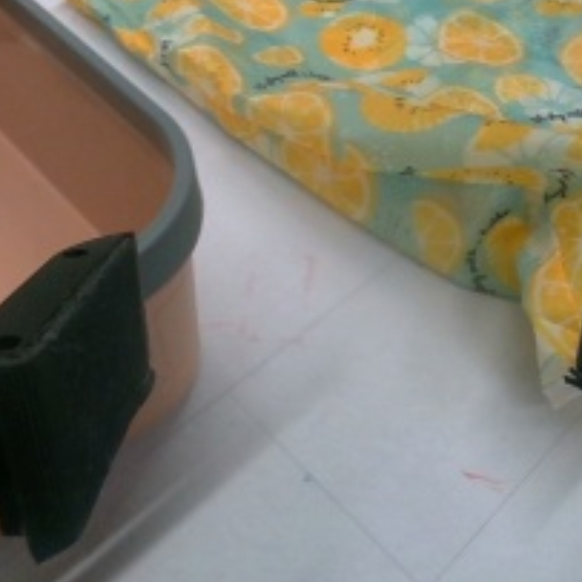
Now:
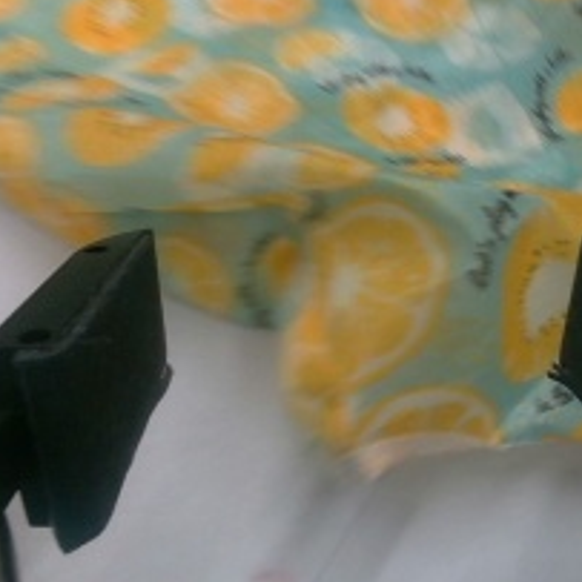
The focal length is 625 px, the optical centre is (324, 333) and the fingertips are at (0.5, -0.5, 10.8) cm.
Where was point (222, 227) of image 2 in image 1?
[471, 197]
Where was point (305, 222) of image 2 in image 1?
[547, 199]
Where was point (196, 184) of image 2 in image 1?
[480, 152]
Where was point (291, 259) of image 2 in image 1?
[518, 232]
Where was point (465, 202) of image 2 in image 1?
out of view
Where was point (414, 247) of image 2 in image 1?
out of view
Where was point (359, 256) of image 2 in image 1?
out of view
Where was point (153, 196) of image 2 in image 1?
[434, 159]
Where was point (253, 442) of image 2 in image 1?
[466, 375]
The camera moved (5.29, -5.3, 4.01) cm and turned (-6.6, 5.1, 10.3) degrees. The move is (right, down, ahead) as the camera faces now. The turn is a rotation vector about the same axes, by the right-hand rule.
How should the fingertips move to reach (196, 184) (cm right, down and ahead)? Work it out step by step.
Match in image 1: (480, 152)
Lens distortion: small
With the camera's turn undone = (480, 152) rotated by (6.6, -5.1, -10.3) degrees = (386, 54)
Shift in x = 386 - 196 = 190 px
Pixels from centre = 386 - 324 = 62 px
Depth = (focal length * move right - pixels from centre * move ahead) / shift = (625 * 5.29 - 62 * 4.01) / 190 = (3306.25 - 248.62) / 190 = 3057.63 / 190 = 16.1 cm
Right of the camera = (x - centre x) * depth / focal length = (196 - 324) * 16.1 / 625 = -3.3 cm
Down from the camera = (y - centre y) * depth / focal length = (184 - 333) * 16.1 / 625 = -3.8 cm
From the fingertips = (right, down, depth) - fingertips = (-3.3, -3.8, 16.1) - (0.5, -0.5, 10.8) = (-3.8, -3.3, 5.3) cm
Would the fingertips close on that exact spot? no
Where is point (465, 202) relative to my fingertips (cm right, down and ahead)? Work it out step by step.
Match in image 1: out of view, so can't triangulate
Depth by eye ≈ 15.1 cm
Right of the camera = (x - centre x) * depth / focal length = (465 - 324) * 15.1 / 625 = 3.4 cm
Down from the camera = (y - centre y) * depth / focal length = (202 - 333) * 15.1 / 625 = -3.2 cm
From the fingertips = (right, down, depth) - fingertips = (3.4, -3.2, 15.1) - (0.5, -0.5, 10.8) = (2.9, -2.7, 4.3) cm
Would the fingertips close on that exact spot? no
